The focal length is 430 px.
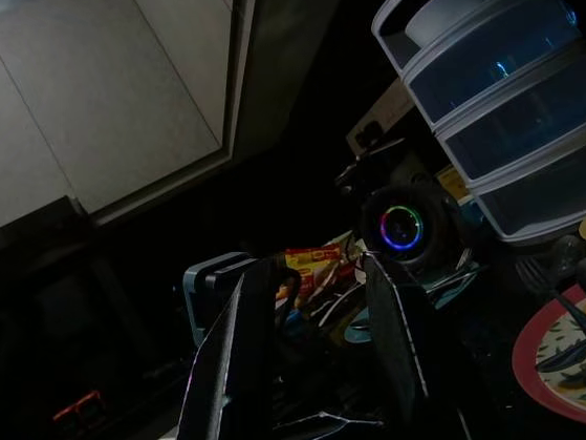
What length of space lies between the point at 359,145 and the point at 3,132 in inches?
40.03

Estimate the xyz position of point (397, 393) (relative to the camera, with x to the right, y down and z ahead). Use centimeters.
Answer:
(1.9, 3.1, 7.5)

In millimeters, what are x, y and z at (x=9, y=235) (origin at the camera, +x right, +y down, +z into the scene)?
(-734, 40, 1075)

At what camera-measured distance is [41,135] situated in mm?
1208

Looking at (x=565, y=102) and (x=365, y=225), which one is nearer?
(x=565, y=102)

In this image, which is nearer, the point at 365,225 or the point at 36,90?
the point at 365,225

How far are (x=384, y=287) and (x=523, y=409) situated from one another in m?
0.27

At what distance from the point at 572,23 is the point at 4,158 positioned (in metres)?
1.34

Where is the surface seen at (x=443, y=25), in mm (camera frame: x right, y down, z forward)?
(206, -266, 563)

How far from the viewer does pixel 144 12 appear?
1354 millimetres

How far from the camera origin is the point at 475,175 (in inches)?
23.75

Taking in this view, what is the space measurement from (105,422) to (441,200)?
92.6 cm

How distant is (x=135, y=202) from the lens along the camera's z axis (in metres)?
1.29

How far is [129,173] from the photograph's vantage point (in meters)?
1.28

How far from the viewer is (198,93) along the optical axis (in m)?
1.29

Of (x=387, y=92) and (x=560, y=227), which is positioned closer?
(x=560, y=227)

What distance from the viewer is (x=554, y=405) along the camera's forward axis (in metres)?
0.26

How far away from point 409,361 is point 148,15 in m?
1.52

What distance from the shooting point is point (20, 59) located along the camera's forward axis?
4.021 feet

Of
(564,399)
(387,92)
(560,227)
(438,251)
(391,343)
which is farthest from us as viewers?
(387,92)

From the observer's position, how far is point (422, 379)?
68mm

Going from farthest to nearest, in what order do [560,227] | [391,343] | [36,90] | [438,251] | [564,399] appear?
1. [36,90]
2. [438,251]
3. [560,227]
4. [564,399]
5. [391,343]

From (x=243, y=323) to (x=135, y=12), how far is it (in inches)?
60.65
